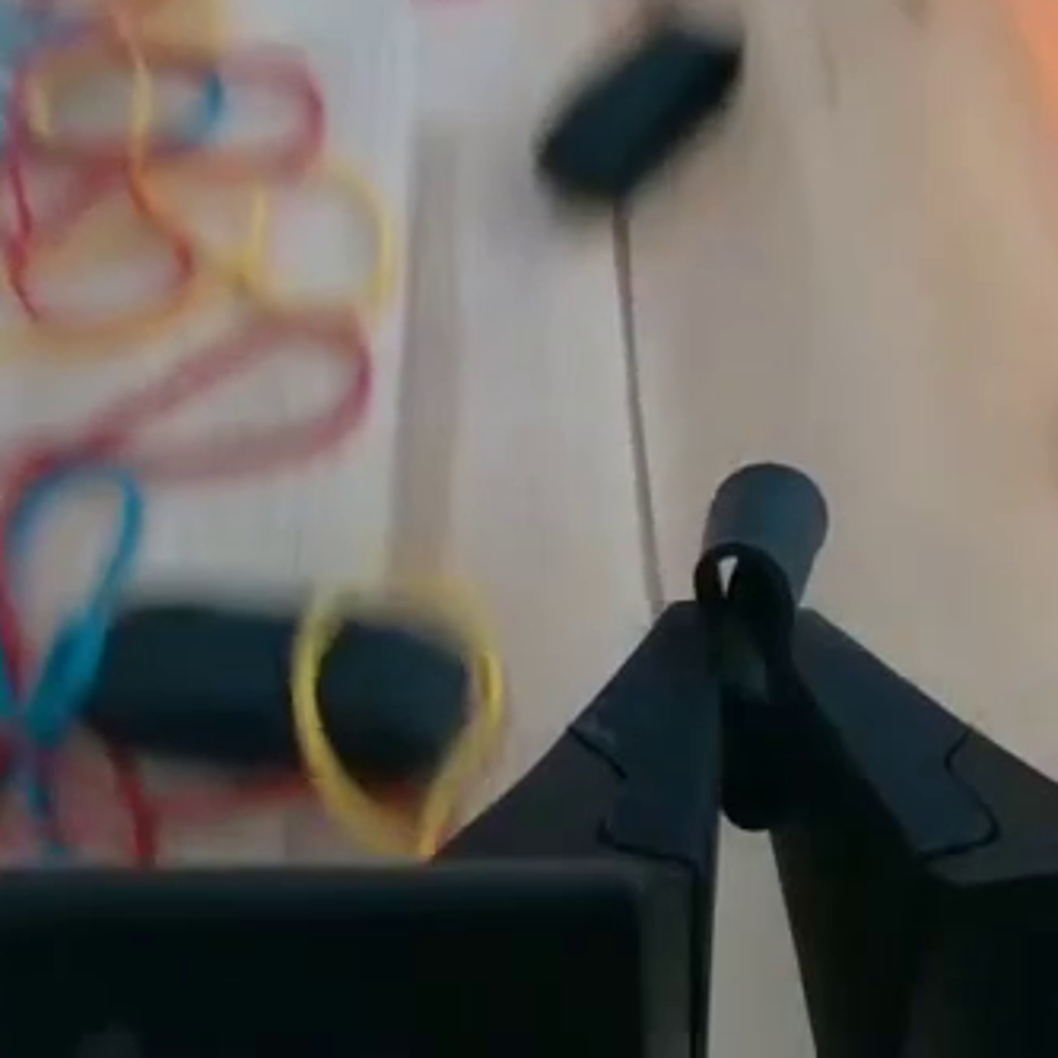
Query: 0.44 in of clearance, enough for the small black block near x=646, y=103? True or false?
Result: false
